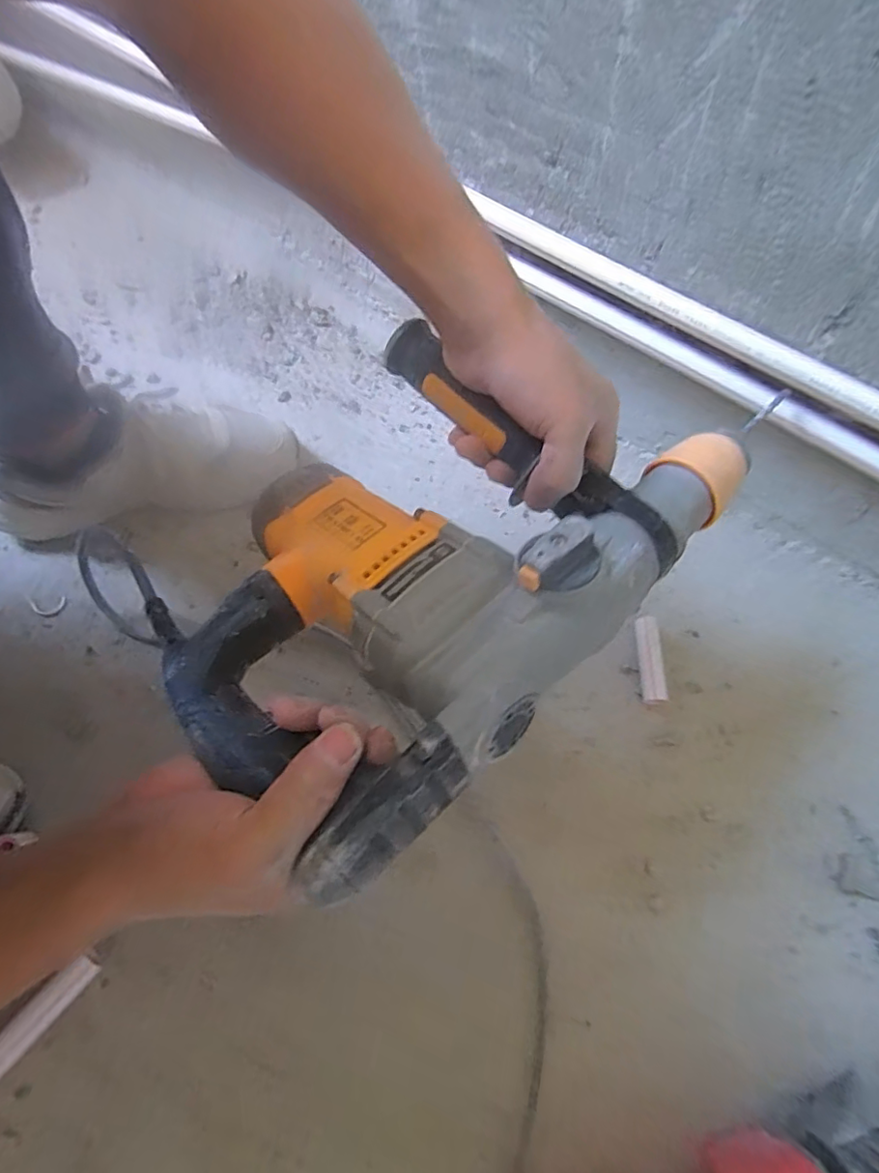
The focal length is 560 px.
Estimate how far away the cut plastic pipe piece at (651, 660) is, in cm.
50.6
